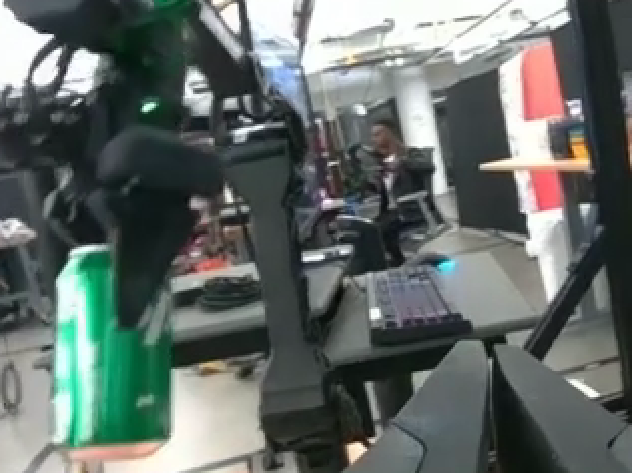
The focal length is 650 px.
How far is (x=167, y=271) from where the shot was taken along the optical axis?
41.2 cm

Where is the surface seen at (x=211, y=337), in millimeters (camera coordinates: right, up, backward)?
(-155, -156, -1034)

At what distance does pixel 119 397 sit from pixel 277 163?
31.5 cm

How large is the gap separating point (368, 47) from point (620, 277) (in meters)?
4.432

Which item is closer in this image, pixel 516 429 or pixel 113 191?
pixel 516 429

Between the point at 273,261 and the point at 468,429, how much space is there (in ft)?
1.942

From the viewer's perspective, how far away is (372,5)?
15.633 ft

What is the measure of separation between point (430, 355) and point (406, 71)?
13.749ft

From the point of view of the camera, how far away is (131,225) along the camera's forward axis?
396mm

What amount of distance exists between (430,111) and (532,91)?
1256 mm

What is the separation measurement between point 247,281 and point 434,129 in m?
3.995

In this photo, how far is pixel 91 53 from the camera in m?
0.437

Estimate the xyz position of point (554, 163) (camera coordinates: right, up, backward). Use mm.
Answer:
(1046, 324, -2736)

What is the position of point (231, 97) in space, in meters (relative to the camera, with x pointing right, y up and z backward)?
(-0.077, 0.133, -0.651)

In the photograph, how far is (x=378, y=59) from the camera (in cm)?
486.4

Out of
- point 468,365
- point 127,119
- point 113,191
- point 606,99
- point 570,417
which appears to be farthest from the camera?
point 606,99

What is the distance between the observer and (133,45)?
0.424 metres

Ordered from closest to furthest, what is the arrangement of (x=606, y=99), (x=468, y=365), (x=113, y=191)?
(x=468, y=365) → (x=113, y=191) → (x=606, y=99)

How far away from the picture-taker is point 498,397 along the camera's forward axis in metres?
0.086

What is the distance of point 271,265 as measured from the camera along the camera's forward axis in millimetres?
659

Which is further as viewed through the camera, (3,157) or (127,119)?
(127,119)

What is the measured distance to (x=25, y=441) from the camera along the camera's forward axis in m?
3.567
